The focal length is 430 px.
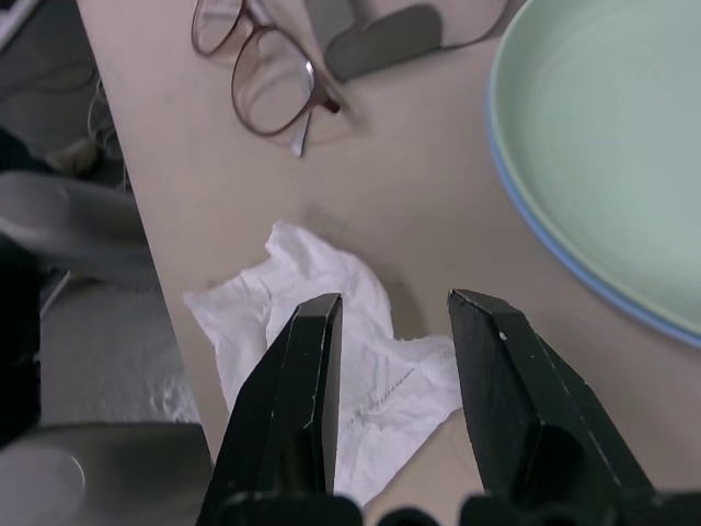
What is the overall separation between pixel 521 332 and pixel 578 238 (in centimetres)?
9.9

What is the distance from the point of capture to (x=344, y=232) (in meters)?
0.177

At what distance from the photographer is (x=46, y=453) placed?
296 mm

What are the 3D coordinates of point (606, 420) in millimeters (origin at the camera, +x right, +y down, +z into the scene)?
(38, 23, 62)

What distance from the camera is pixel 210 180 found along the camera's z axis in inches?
7.72

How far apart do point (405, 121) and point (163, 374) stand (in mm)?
878

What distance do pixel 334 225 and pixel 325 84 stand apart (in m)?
0.072

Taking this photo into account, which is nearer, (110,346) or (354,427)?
(354,427)

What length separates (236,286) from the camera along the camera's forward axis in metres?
0.173

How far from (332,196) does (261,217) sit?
3.2cm

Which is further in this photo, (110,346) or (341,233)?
(110,346)

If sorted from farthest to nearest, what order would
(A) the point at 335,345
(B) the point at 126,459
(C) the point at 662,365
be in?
1. (B) the point at 126,459
2. (C) the point at 662,365
3. (A) the point at 335,345

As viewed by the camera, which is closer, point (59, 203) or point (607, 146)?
point (607, 146)

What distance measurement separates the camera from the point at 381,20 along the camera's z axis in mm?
193

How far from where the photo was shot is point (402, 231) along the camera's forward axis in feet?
0.566

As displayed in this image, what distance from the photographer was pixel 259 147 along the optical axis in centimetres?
19.8

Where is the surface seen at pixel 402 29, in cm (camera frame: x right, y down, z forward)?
(2.6, -10.7, 19.6)

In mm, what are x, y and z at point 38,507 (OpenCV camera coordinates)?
(-203, 161, 282)

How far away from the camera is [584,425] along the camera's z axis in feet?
0.200

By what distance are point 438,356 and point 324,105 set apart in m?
0.123

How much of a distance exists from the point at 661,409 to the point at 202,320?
0.517 feet

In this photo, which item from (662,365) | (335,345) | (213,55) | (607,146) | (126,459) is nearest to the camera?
(335,345)

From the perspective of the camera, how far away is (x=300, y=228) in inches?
6.61
